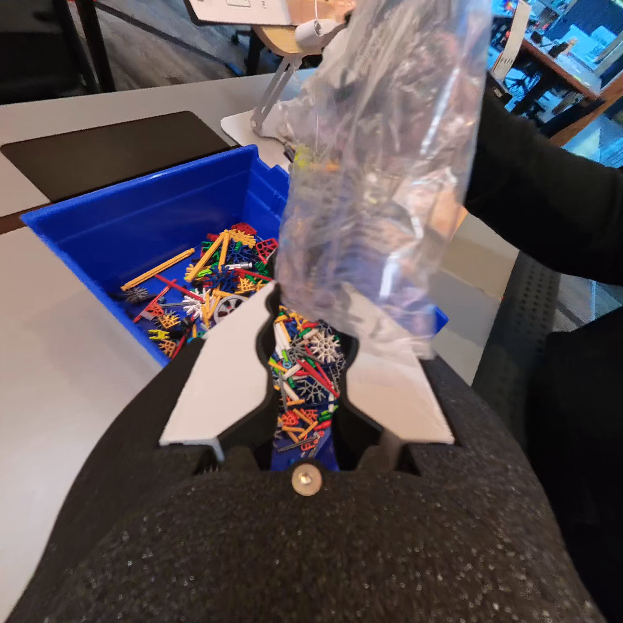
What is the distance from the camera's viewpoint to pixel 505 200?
29.3cm

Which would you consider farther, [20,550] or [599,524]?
[599,524]

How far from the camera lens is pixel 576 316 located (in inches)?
95.20

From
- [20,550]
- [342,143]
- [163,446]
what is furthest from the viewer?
[20,550]

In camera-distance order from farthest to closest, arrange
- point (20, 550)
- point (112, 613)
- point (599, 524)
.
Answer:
point (599, 524) > point (20, 550) > point (112, 613)

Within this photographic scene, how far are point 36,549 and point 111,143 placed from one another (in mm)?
428

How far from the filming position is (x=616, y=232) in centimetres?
28.2

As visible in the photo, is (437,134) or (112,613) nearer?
(112,613)

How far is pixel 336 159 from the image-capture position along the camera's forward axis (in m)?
0.092

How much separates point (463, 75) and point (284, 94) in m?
0.643

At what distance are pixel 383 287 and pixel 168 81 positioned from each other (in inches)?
109.04

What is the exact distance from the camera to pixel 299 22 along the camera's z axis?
296 millimetres

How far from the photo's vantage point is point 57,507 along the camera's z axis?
18.8 centimetres

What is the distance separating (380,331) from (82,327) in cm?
28.4

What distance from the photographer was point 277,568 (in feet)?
0.133

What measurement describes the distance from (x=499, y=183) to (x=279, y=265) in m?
0.290

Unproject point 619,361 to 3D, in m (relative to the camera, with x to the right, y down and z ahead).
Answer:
(0.330, 0.054, 0.281)

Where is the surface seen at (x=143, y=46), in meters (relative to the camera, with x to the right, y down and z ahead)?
(-1.311, -2.061, 2.053)

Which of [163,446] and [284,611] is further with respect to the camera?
[163,446]

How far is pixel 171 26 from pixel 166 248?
3.346 m

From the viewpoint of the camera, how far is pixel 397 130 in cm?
7.6

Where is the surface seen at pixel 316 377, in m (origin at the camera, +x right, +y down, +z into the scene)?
(0.005, 0.071, 0.280)

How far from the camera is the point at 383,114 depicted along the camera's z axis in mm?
78
